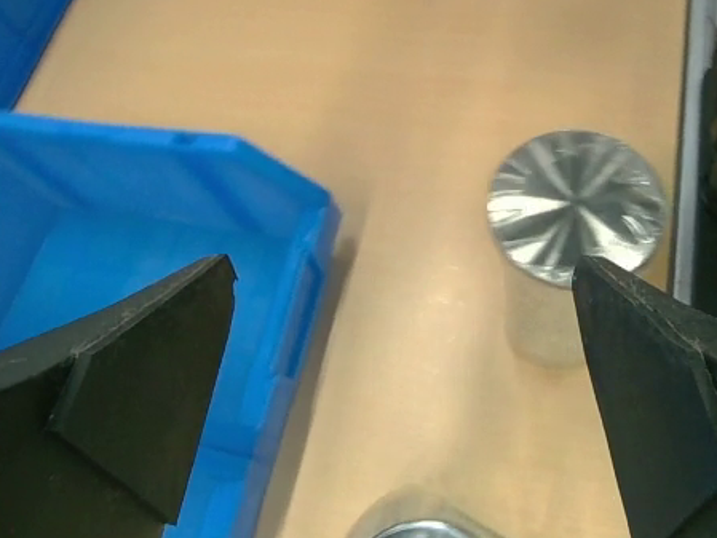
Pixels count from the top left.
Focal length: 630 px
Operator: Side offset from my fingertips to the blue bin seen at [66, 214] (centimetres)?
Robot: Roughly 25.5 centimetres left for the blue bin seen at [66, 214].
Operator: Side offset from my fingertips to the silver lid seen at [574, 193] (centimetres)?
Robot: Roughly 6.3 centimetres right for the silver lid seen at [574, 193].
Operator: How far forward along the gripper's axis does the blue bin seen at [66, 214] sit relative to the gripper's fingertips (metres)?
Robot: Approximately 0.193 metres.
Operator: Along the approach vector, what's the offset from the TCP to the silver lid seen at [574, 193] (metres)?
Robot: Around 0.073 metres to go.
